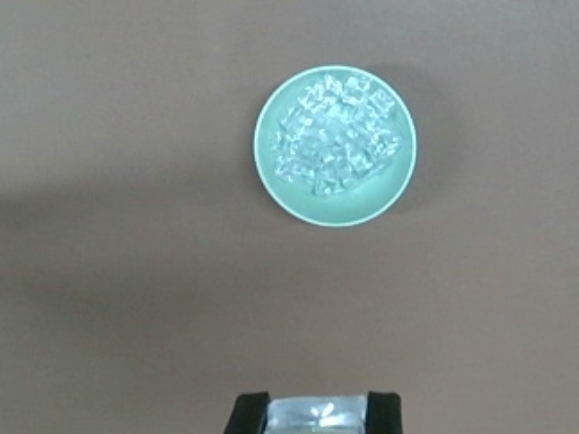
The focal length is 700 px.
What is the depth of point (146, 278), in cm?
65.5
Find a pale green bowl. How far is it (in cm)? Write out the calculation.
Pixel: (273, 176)
Opposite edges: (253, 146), (418, 146)
Size in the image = 418 − 253 = 165 px
True size ≈ 13.9 cm
Distance from the camera = focal length × true size / size in the image = 700 × 13.9 / 165 = 59.0 cm
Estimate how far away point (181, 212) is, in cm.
64.2
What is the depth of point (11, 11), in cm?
61.1
